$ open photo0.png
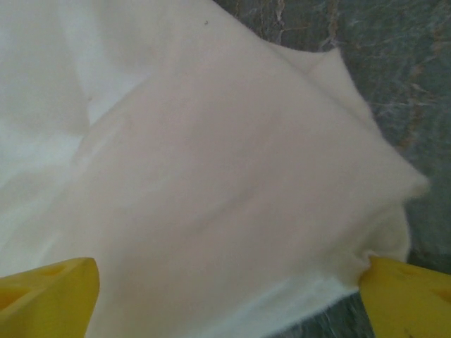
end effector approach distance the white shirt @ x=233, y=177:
3.4 centimeters
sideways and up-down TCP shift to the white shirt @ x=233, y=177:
right 0.2 centimeters, up 1.8 centimeters
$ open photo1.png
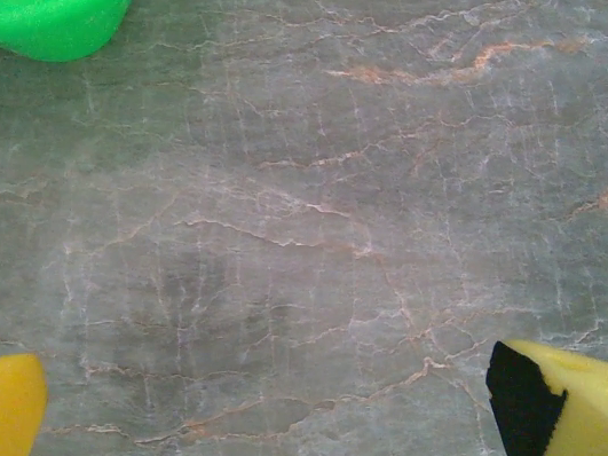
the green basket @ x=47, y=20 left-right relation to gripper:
left
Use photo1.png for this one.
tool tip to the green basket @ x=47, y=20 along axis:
8.3 centimeters
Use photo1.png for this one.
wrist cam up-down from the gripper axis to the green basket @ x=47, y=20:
up 6.1 centimeters
